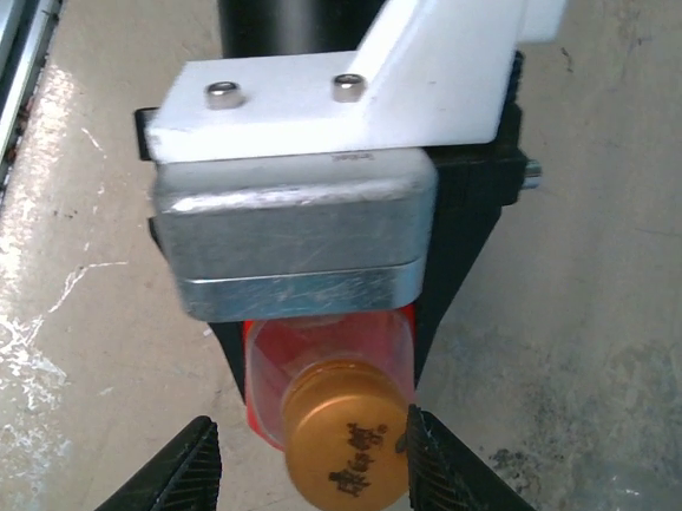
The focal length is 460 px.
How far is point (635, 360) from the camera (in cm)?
38.9
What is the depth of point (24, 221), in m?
0.284
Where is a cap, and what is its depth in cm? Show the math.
Pixel: (345, 412)
Edges: (284, 438), (400, 438)
Apparent size = 400 - 284 = 116 px
Actual size ≈ 2.4 cm
Distance = focal length * actual size / apparent size = 460 * 2.4 / 116 = 9.5 cm
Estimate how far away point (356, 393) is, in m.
0.094
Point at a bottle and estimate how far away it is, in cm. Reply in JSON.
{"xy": [329, 378], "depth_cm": 10.2}
